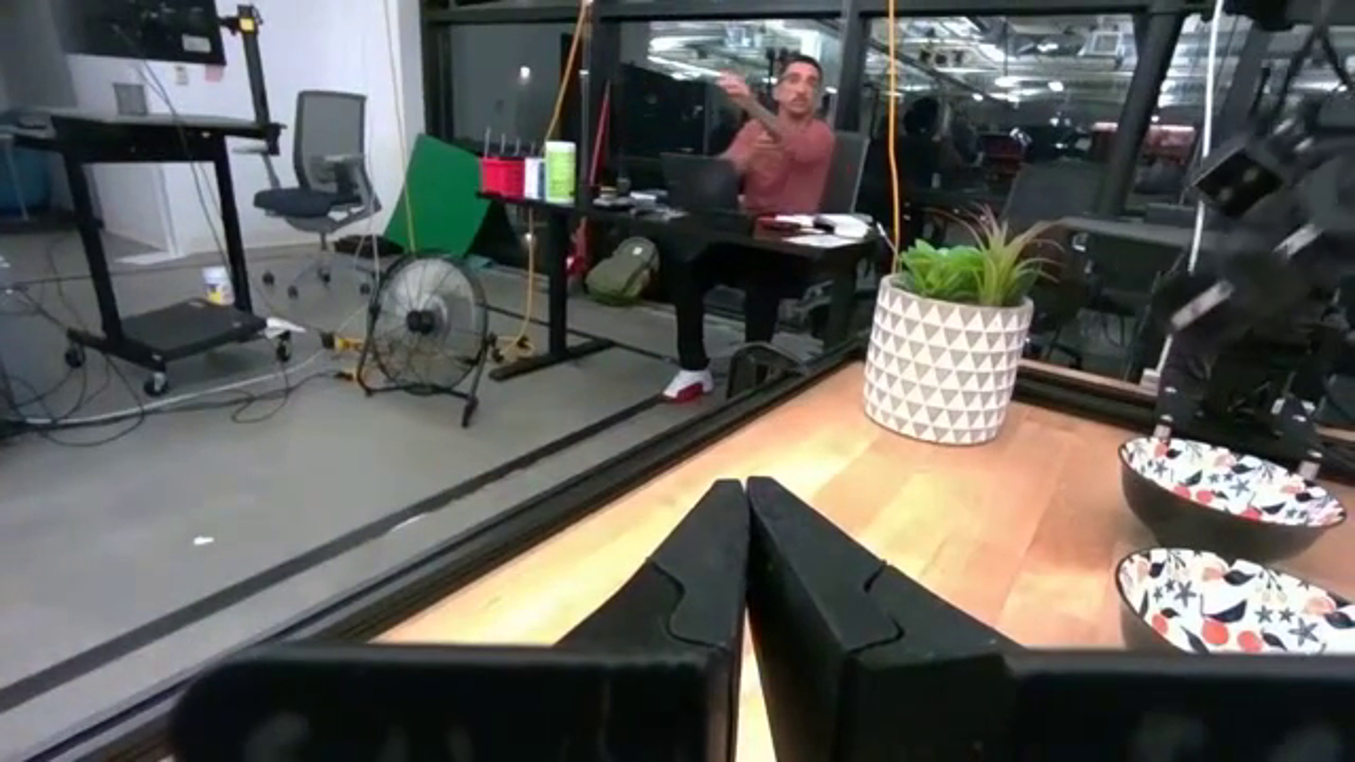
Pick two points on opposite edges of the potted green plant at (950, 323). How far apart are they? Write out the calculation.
Actual span ≈ 12.7 cm
Edge pixels: (877, 308), (1026, 340)
Apparent span = √((1026 − 877)² + (340 − 308)²) = 152 px
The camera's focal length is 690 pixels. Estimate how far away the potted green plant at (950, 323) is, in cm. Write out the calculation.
Distance = focal length × actual span ÷ apparent span = 690 × 12.7 ÷ 152 = 57.7 cm
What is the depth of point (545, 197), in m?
2.40
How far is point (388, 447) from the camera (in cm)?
224.4
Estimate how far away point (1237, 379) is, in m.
0.60
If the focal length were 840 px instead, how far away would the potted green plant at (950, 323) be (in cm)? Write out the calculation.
Distance = focal length × actual span ÷ apparent span = 840 × 12.7 ÷ 152 = 70.2 cm
